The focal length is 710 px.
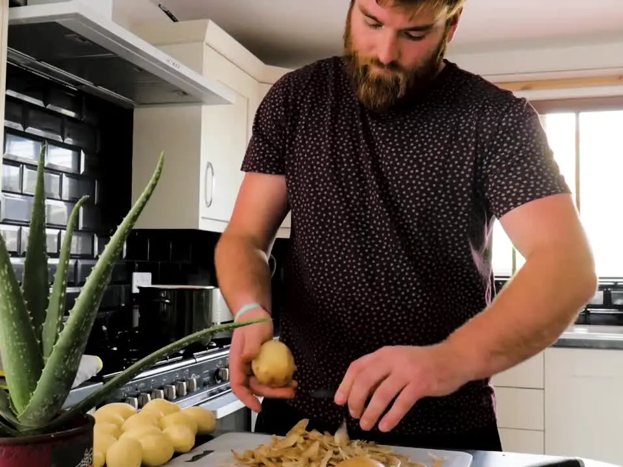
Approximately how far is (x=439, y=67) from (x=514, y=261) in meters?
2.59

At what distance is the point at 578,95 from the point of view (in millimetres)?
3489

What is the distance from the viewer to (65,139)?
241 centimetres

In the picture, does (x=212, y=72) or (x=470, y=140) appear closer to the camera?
(x=470, y=140)

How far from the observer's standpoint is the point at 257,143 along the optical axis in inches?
54.1

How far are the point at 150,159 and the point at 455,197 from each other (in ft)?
5.84

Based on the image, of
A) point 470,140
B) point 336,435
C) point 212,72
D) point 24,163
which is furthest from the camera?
point 212,72

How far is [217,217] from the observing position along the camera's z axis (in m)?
2.89

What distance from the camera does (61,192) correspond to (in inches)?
94.8

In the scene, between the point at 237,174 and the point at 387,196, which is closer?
the point at 387,196

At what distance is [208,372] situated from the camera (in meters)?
2.22

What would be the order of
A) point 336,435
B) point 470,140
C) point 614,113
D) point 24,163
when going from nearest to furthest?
point 336,435 < point 470,140 < point 24,163 < point 614,113

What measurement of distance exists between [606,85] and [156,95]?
2165 mm

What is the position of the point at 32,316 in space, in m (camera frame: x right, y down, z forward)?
(-0.20, 0.06, 0.51)

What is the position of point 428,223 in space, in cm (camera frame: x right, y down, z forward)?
(20, -2, 121)

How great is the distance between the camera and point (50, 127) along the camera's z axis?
91.1 inches

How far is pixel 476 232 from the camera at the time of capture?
1234mm

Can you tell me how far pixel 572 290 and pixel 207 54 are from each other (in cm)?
205

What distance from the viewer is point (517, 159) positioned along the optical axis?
3.73 ft

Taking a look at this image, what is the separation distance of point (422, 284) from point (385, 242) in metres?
0.09

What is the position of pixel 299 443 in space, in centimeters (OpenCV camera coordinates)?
(-2, 27, 90)

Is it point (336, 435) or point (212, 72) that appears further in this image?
point (212, 72)

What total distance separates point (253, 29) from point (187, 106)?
748 millimetres
